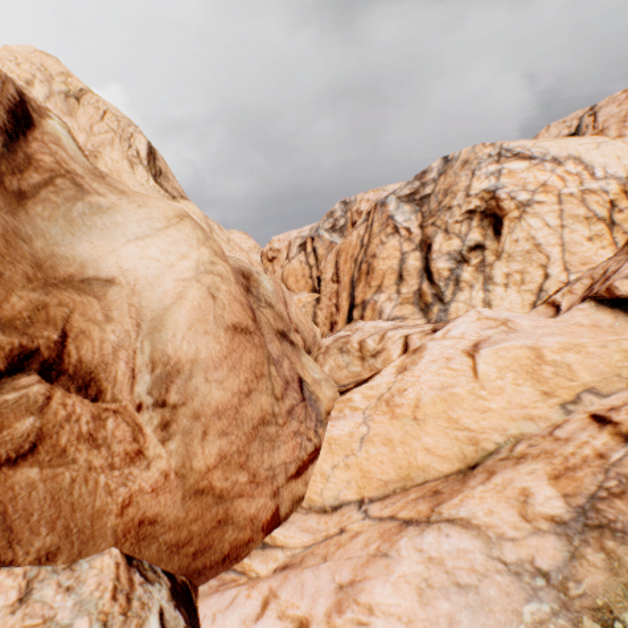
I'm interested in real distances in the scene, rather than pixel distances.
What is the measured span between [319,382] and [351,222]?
96.5 feet

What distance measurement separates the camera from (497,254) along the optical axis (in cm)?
2223

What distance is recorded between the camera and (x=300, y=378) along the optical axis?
35.7 ft

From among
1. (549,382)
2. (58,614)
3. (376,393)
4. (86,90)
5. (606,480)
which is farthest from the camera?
(86,90)

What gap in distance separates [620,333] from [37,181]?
42.0 ft

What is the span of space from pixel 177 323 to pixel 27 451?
2956 mm

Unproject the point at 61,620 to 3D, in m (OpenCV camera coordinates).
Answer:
(-3.07, 3.73, 4.86)

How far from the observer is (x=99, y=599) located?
207 inches

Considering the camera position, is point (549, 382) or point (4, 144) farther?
point (549, 382)

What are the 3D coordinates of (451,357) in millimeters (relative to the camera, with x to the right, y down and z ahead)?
(3377, 1095, 10899)

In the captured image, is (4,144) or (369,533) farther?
(369,533)

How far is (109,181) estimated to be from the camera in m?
8.41

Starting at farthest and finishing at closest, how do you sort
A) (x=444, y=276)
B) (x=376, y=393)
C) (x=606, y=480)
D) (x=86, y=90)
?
(x=444, y=276) → (x=86, y=90) → (x=376, y=393) → (x=606, y=480)

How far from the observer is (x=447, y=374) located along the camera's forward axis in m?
10.6

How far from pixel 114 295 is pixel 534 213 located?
67.9 ft

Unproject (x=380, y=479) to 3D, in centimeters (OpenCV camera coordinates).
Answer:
(144, 369, 958)

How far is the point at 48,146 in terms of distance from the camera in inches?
294

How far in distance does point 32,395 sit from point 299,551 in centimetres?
575

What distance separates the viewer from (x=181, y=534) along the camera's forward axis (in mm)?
6986

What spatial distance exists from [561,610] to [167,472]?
575cm

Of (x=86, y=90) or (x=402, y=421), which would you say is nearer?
(x=402, y=421)

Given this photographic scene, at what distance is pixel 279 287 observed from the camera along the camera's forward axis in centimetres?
1723

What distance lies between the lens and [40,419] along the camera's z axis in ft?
17.6
